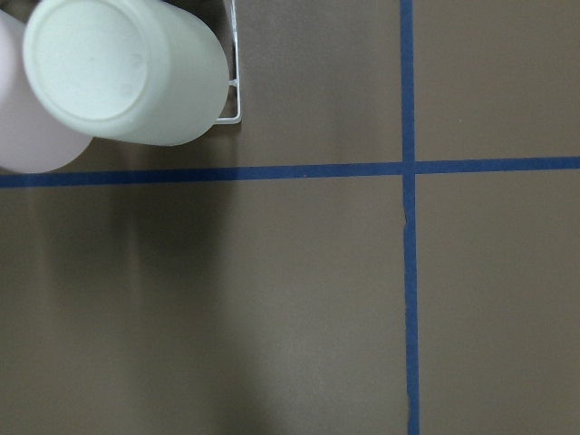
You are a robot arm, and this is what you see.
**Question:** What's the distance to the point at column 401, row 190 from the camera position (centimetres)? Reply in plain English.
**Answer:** Depth: 32.9 cm.

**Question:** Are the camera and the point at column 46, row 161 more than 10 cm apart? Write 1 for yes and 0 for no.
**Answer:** 1

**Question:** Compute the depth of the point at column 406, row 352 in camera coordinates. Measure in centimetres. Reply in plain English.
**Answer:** The camera is 33.5 cm from the point at column 406, row 352.

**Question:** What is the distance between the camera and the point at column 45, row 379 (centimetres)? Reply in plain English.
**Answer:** I'd say 32.2 cm.

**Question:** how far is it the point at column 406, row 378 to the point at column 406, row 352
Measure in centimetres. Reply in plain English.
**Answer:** Around 2.1 cm.

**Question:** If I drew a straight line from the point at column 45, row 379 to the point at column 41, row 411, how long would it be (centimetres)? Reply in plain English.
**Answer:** 2.6 cm or so.

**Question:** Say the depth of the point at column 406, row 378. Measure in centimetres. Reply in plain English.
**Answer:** That's 33.6 cm.

